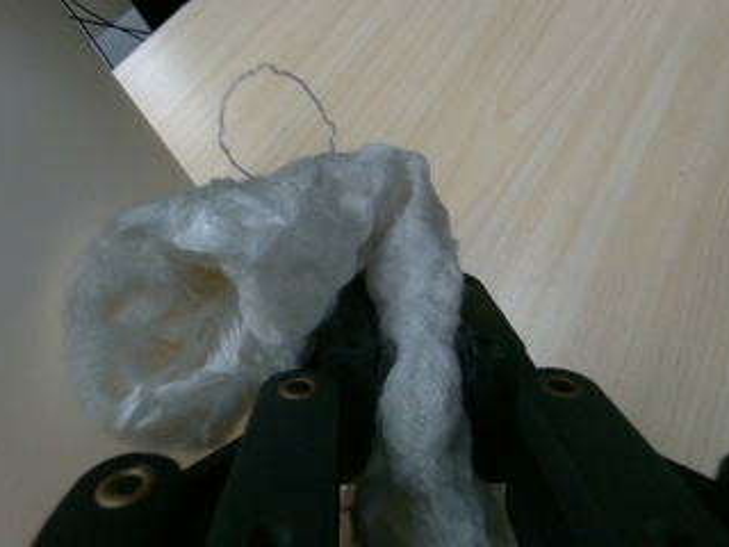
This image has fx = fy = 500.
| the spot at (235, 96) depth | 0.312 metres. |
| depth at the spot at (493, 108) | 0.235 metres. |
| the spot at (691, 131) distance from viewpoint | 0.194 metres. |
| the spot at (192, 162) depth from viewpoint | 0.286 metres. |
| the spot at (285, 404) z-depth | 0.067 metres. |
